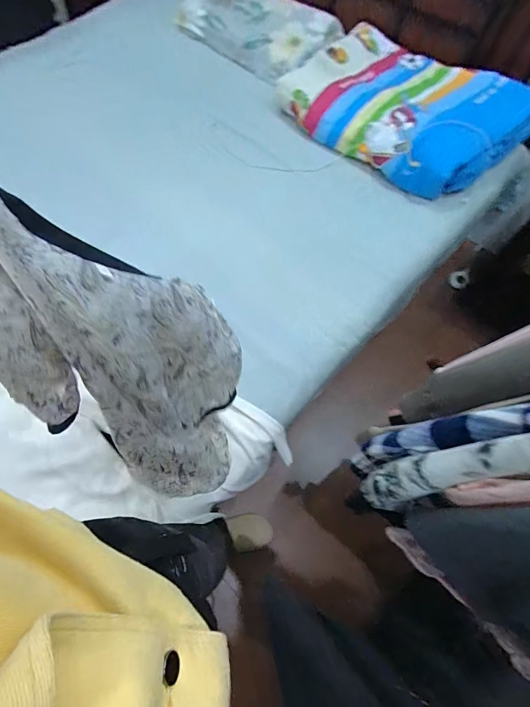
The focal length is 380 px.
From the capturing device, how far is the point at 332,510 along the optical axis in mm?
1456

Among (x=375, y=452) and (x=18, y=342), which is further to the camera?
(x=375, y=452)

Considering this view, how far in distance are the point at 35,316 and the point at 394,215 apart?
125.9cm

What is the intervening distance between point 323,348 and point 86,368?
0.70 metres

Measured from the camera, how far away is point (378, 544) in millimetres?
1406

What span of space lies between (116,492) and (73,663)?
0.67 metres

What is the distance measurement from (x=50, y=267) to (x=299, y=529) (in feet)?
4.50

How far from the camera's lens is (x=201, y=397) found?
2.417 ft

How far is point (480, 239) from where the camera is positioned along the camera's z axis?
2026mm

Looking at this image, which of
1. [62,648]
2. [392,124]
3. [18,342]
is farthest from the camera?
[392,124]

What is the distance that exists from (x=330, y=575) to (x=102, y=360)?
130.2 centimetres

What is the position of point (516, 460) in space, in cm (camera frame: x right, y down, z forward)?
(21.6, 9.4, 34.4)

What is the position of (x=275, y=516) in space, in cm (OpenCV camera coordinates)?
(3.3, 64.5, 147.5)

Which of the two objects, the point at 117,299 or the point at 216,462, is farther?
the point at 216,462

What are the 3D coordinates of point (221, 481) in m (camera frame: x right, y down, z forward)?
(-0.104, 0.296, 0.853)

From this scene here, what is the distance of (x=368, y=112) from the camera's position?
132.4 cm

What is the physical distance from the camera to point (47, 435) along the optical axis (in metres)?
0.79

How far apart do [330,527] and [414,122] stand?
144.3 cm

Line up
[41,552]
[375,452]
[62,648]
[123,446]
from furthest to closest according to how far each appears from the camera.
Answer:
[123,446] > [375,452] > [41,552] > [62,648]

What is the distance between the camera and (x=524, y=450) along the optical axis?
1.114 feet

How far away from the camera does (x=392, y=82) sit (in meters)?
1.38

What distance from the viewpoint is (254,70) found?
1.63m
